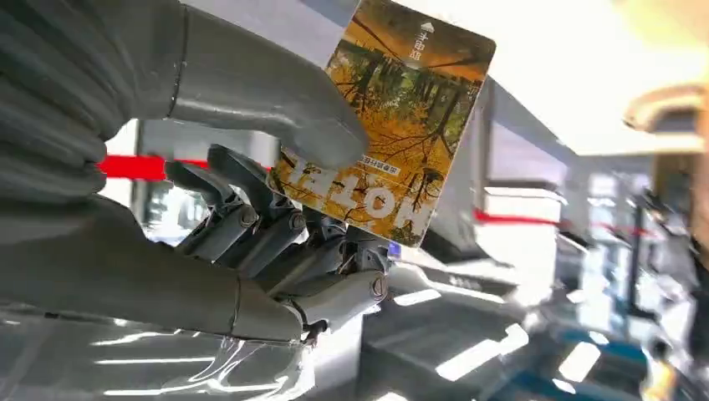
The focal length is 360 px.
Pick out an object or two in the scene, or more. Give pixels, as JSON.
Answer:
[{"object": "card", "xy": [393, 125]}]

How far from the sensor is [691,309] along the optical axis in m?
1.434

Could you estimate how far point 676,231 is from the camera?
1477 millimetres

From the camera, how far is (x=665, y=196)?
5.046 feet

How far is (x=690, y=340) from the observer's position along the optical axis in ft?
4.761

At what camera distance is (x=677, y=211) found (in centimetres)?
147.6
